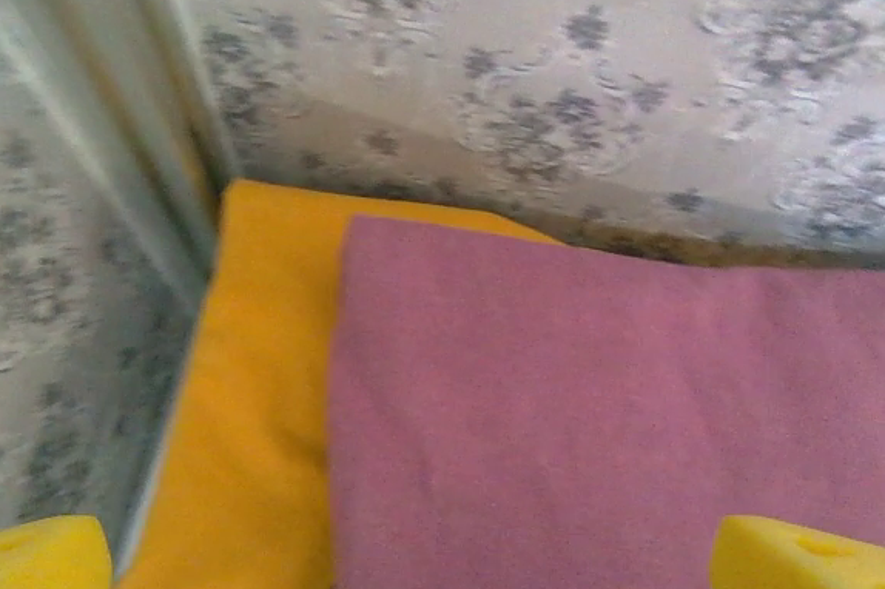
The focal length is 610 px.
<question>Is the yellow-orange t-shirt @ (255, 463) less than 50 millimeters from where the fingers end? Reply YES or NO.</question>
<answer>NO.</answer>
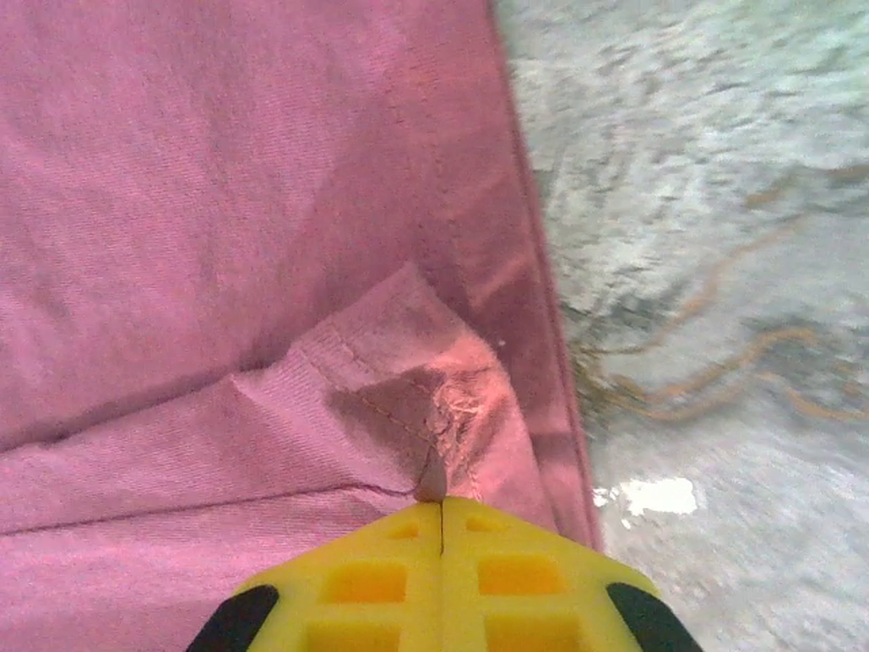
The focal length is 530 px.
<question>Is the maroon t-shirt @ (204, 204) less than 160 millimeters from where the fingers end? Reply YES or NO.</question>
<answer>YES.</answer>
